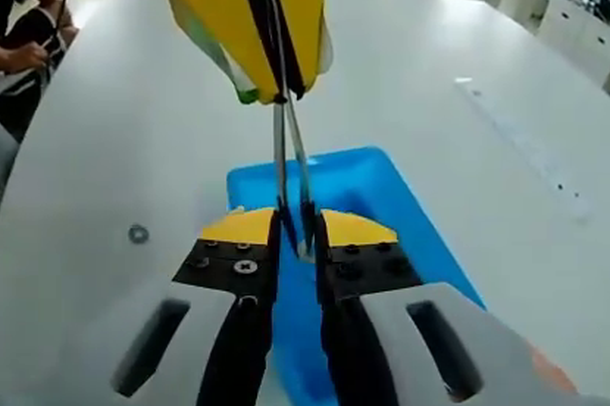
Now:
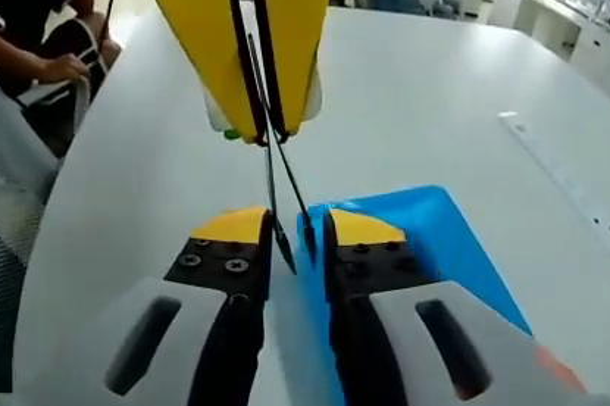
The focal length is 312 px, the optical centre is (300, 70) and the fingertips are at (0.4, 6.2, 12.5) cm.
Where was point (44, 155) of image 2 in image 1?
[8, 143]
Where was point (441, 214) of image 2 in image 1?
[380, 177]
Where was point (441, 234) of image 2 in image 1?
[380, 200]
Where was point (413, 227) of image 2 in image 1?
[351, 190]
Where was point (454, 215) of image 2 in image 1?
[393, 177]
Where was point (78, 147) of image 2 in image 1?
[35, 128]
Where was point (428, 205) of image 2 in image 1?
[367, 167]
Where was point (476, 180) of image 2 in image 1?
[428, 144]
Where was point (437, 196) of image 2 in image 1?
[375, 158]
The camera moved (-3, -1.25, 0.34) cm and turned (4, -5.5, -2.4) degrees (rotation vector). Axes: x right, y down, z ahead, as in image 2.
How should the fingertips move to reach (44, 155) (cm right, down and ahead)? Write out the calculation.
In image 1: (8, 143)
Lens distortion: too large to triangulate
Estimated depth ≈ 21.5 cm
Right of the camera ≈ -24.4 cm
Down from the camera ≈ 8.1 cm
Offset = (right, down, depth) - fingertips = (-24.4, 8.1, 21.5) - (0.4, 6.2, 12.5) = (-24.8, 1.9, 9.0) cm
Between the fingers? no
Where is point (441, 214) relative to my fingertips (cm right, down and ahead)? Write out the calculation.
In image 1: (380, 177)
Lens distortion: too large to triangulate
Estimated depth ≈ 20.8 cm
Right of the camera ≈ 11.1 cm
Down from the camera ≈ 11.3 cm
Offset = (right, down, depth) - fingertips = (11.1, 11.3, 20.8) - (0.4, 6.2, 12.5) = (10.7, 5.1, 8.3) cm
Between the fingers? no
